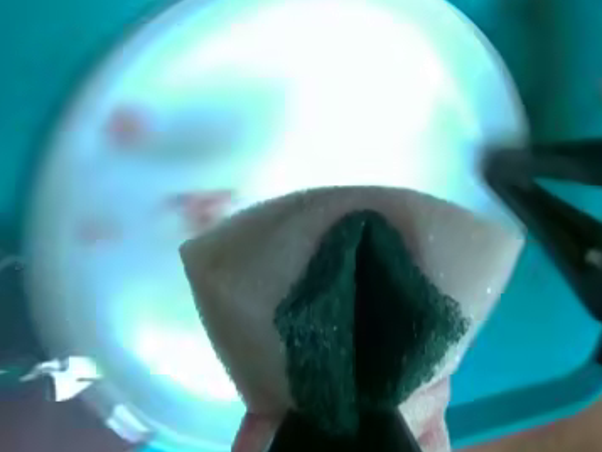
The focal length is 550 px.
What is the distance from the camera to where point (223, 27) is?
0.600 ft

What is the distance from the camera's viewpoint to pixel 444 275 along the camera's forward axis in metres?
0.089

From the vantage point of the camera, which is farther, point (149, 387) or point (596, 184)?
point (149, 387)

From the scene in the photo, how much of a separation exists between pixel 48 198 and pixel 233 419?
0.398 ft

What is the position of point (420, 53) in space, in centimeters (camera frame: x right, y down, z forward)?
(4.7, -6.8, 21.2)

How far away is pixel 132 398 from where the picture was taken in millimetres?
219

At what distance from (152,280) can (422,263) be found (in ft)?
0.457

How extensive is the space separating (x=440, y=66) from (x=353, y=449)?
0.589 feet

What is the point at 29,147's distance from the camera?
175 millimetres

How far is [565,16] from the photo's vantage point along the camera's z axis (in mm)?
230

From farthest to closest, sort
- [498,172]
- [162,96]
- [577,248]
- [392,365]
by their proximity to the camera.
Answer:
[498,172], [577,248], [162,96], [392,365]

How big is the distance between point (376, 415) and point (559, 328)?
26.2cm

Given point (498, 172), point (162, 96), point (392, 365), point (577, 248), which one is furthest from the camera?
point (498, 172)

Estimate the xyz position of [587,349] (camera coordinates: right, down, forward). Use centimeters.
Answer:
(17.4, 7.5, 31.9)

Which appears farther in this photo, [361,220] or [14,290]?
[14,290]

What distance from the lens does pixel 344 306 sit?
8.2cm

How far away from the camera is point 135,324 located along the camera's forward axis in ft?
0.686

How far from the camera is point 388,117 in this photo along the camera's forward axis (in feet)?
0.710

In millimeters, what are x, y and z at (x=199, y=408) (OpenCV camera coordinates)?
(-42, 76, 232)

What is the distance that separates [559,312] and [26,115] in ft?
0.896

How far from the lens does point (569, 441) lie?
34.9cm

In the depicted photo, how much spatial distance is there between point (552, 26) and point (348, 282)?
20.2 centimetres

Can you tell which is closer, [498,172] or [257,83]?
[257,83]
